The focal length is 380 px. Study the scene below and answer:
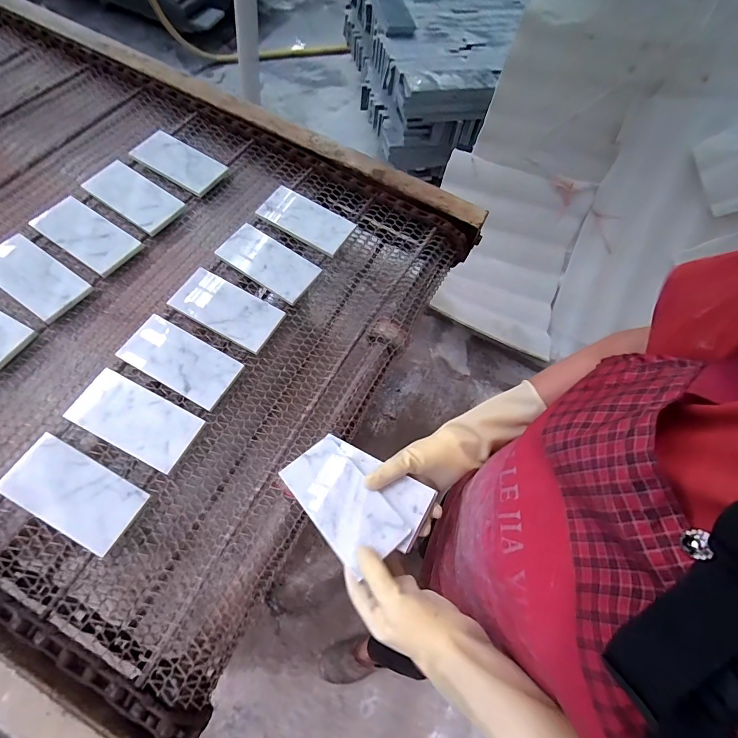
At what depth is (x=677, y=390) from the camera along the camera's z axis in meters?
0.231

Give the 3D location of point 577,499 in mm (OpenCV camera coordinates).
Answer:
(149, 94, 271)

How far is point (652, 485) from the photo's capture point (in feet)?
0.677

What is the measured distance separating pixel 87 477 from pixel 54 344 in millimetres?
207

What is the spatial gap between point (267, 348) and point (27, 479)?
12.70 inches

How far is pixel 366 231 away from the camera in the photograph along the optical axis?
0.682 meters

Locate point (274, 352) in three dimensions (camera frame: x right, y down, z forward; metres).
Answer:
(-0.142, -0.024, 0.568)

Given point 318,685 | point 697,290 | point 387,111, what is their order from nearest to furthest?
point 697,290 → point 318,685 → point 387,111

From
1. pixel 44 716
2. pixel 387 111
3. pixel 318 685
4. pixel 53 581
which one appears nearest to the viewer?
pixel 44 716

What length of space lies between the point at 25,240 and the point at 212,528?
53.0 cm

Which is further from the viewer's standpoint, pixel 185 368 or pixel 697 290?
pixel 185 368

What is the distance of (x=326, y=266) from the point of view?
63.3cm

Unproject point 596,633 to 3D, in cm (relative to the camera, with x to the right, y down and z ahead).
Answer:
(13.8, 16.1, 23.0)

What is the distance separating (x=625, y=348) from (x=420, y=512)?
281 mm

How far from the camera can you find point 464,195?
5.382ft

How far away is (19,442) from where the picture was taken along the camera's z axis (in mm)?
487

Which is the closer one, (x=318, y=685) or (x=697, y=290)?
(x=697, y=290)

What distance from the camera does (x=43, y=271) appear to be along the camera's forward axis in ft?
1.843

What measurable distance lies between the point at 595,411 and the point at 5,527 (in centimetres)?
63.2

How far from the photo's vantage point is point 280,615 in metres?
1.070

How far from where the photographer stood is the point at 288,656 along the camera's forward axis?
1.043 m

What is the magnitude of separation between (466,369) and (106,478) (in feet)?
4.077

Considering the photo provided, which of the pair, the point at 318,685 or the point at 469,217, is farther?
the point at 318,685
